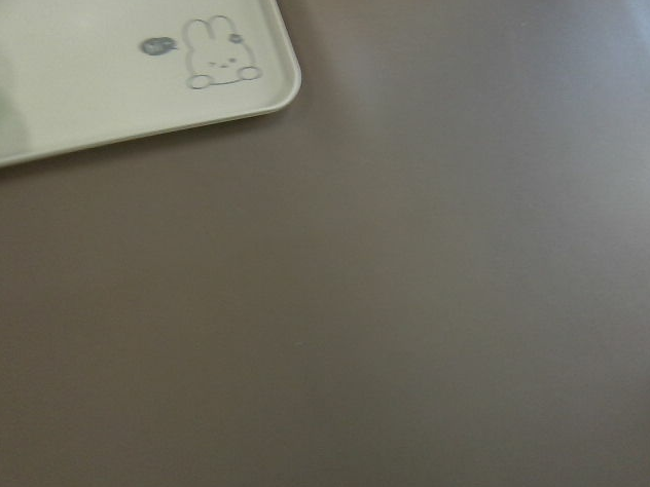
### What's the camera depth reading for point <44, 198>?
348 mm.

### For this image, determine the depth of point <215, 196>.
370 mm.

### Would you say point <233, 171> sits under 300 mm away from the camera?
No.

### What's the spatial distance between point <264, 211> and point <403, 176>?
120 mm.

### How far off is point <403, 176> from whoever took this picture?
401 mm.

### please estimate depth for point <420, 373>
366 mm.

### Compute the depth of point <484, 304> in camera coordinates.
388 mm.

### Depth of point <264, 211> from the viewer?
374 mm.

